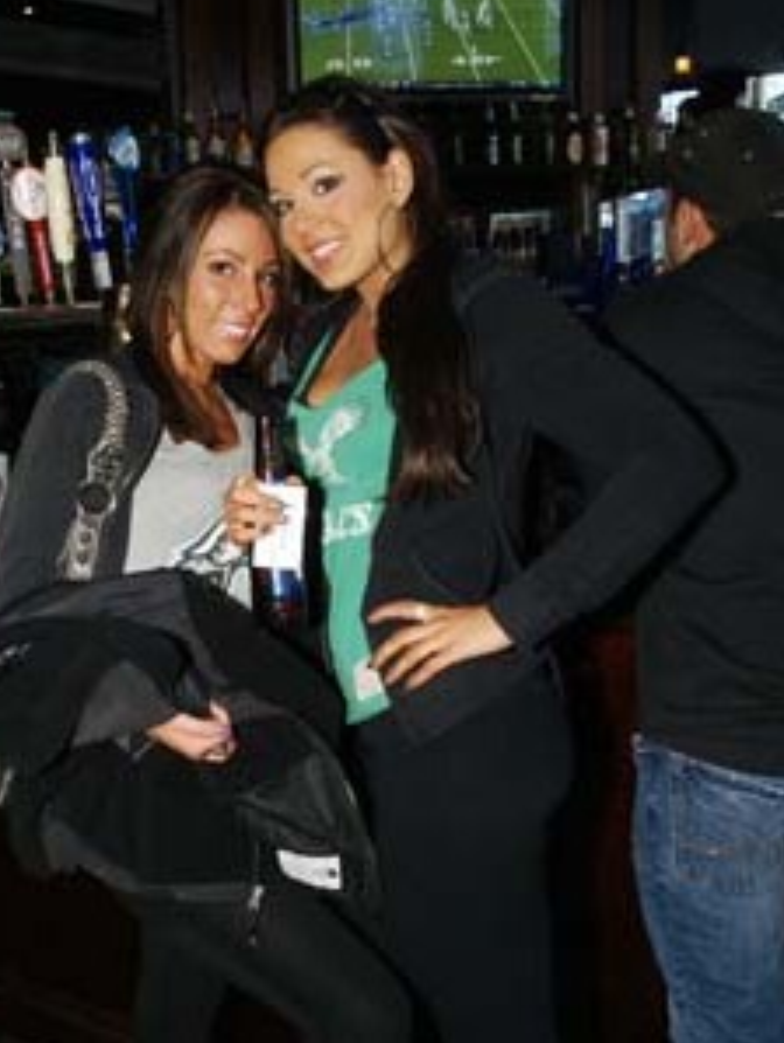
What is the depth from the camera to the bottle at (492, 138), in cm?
504.3
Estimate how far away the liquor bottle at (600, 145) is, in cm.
505.1
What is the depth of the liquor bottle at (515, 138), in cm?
504.5
